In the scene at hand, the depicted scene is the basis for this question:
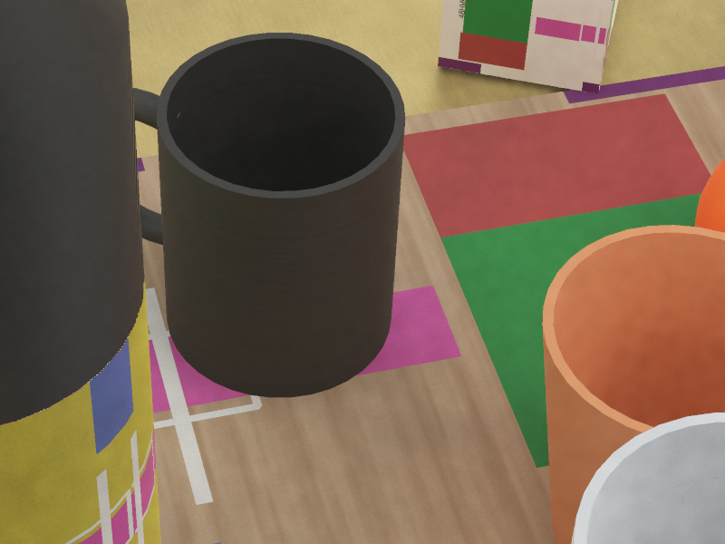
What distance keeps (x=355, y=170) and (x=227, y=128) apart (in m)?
0.04

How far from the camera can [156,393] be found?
0.64m

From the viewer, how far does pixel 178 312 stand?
2.097ft

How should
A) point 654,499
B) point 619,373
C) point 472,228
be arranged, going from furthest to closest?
point 472,228, point 619,373, point 654,499

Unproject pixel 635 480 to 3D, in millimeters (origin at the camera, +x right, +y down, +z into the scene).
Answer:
(68, 52, 499)

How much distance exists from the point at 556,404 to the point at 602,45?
22.2 cm

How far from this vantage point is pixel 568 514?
58.1 centimetres

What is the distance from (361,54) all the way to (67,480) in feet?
0.70

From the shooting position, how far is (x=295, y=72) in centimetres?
63.8

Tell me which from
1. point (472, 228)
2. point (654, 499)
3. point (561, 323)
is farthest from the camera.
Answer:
point (472, 228)

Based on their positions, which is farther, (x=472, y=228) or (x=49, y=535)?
(x=472, y=228)

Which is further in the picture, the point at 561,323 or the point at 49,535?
the point at 561,323

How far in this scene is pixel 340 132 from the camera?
0.65 m

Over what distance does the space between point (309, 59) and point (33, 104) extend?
0.26 meters

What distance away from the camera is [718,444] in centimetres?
50.1

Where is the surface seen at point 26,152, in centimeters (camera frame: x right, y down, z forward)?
(-6.4, -2.3, 38.3)

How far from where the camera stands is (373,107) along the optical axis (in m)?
0.63

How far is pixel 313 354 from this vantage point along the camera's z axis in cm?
63.0

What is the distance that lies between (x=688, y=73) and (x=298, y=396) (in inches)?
8.65

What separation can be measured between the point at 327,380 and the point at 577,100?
172 mm

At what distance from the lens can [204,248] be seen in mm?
604

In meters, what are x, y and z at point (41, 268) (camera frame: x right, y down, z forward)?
(-0.065, -0.001, 0.407)
